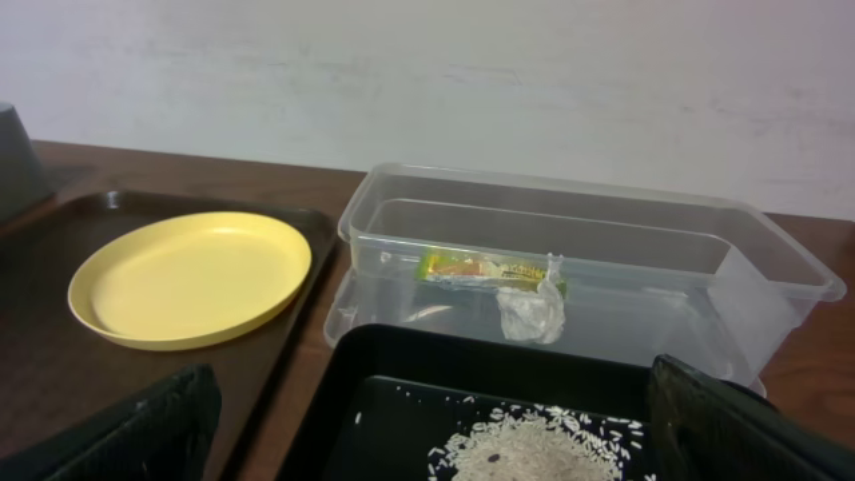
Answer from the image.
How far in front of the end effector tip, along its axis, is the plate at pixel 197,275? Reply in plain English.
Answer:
Along where the gripper points, the separation between its tips and the plate at pixel 197,275 is 257 millimeters.
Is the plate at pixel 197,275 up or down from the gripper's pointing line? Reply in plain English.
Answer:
To aim directly at the plate at pixel 197,275, the end effector must shift, in its own frame, down.
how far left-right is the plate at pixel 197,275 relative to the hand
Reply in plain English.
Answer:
The arm's lateral step to align the jaws with the plate at pixel 197,275 is 200 millimeters to the left.
